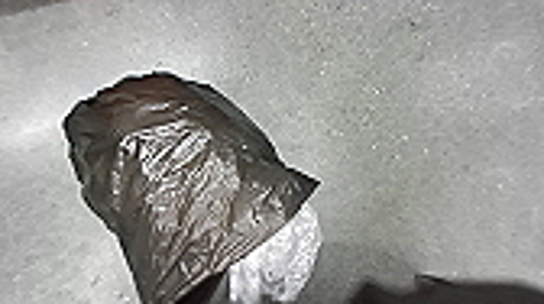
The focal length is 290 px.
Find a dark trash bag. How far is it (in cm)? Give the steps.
Position in the image: (192, 192)
Opposite edges: (98, 96), (241, 255)
Size in pixels = sqrt((241 - 98)^2 + (255 - 96)^2) = 214 px
True size ≈ 25.9 cm
Depth = focal length * true size / size in pixels = 290 * 25.9 / 214 = 35.1 cm
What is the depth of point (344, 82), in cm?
67.2
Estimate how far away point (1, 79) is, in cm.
48.2
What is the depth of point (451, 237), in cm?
74.8
